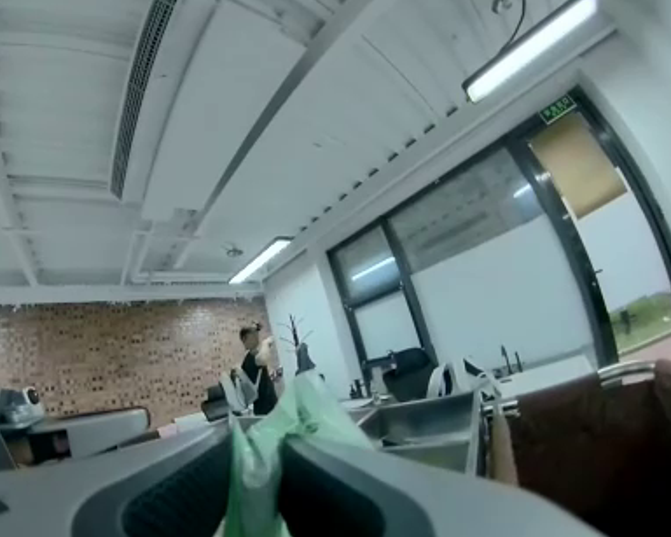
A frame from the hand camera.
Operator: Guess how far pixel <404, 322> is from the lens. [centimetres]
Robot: 330.2 centimetres.
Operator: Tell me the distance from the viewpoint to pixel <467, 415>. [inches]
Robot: Estimated at 19.0 inches.
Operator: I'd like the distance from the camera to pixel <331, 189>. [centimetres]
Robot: Pixel <331, 189> sits about 320.0 centimetres away.
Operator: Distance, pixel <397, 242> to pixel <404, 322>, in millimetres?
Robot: Roughly 988 millimetres.
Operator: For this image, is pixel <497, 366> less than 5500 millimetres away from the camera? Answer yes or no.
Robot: Yes.
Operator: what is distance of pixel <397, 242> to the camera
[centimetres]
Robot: The camera is 341.6 centimetres from pixel <397, 242>.
